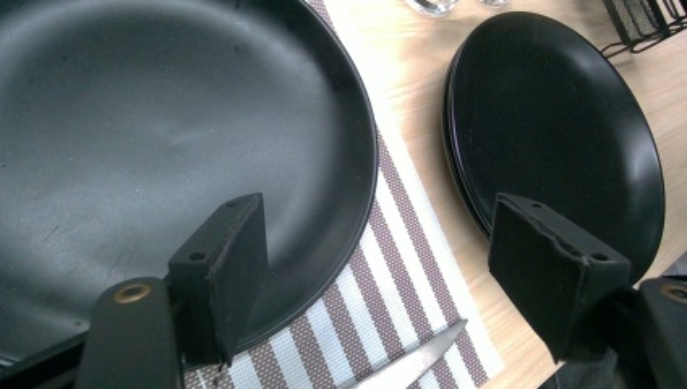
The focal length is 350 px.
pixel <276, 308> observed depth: 162 mm.
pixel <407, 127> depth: 244 mm.
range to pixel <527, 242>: 84 mm.
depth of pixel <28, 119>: 154 mm.
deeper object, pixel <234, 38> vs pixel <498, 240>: Pixel <234, 38>.
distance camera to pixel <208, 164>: 181 mm.
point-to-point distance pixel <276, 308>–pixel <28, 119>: 139 mm.
